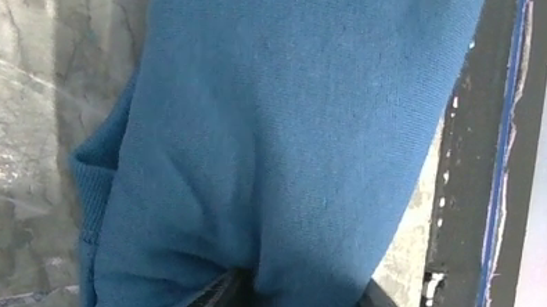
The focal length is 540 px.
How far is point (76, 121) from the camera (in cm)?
13.7
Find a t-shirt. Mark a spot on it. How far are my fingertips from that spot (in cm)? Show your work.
Where the fingertips would meet: at (296, 286), depth ≈ 14.9 cm
T-shirt: at (292, 94), depth ≈ 11.9 cm
Ahead = object depth - fingertip depth = 11.9 - 14.9 = -3.0 cm
Right of the fingertips ≈ 0.0 cm
Down from the fingertips ≈ -4.6 cm
Total distance = √(ahead² + right² + down²) = √((-3.0)² + 0.0² + (-4.6)²) = 5.5 cm
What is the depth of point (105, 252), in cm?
13.9
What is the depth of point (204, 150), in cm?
12.6
